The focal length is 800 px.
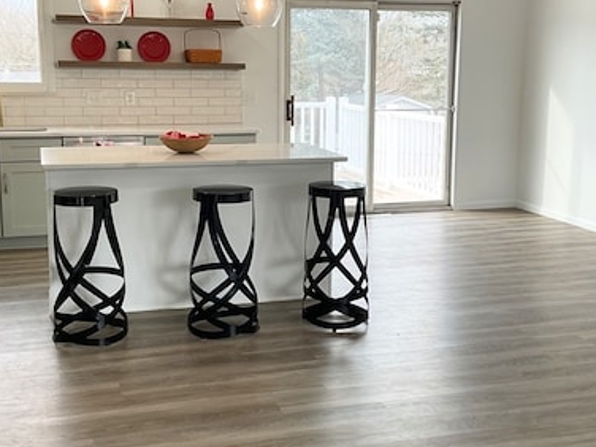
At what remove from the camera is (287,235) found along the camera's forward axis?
4739 mm

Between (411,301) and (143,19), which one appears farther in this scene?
(143,19)

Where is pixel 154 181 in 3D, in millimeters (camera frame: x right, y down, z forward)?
(-800, -235, 4428)

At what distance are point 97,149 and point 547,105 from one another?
4.56 metres

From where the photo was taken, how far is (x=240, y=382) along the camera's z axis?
3.55 meters

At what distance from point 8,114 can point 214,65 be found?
1.73 m

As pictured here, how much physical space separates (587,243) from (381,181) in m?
2.15

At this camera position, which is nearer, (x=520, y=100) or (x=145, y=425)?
(x=145, y=425)

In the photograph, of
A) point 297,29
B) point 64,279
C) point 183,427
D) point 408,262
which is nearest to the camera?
point 183,427

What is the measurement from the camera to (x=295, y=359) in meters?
3.84

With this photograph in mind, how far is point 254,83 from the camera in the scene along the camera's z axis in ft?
23.1

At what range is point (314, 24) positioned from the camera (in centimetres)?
721

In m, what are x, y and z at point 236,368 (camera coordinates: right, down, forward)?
(-0.28, 0.67, 3.71)

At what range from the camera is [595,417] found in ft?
10.6

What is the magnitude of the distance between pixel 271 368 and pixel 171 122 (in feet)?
11.7

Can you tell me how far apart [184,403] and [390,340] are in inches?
48.9

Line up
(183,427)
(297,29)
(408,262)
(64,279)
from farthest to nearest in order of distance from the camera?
(297,29), (408,262), (64,279), (183,427)

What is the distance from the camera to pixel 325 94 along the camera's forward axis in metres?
7.38

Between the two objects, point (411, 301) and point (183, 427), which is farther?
point (411, 301)

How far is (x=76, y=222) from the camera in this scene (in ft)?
14.0

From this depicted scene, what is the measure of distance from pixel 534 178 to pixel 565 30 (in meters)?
1.44

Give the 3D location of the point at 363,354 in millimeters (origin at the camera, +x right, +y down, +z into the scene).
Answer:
(321, 638, 3907)

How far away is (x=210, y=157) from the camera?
14.3 ft
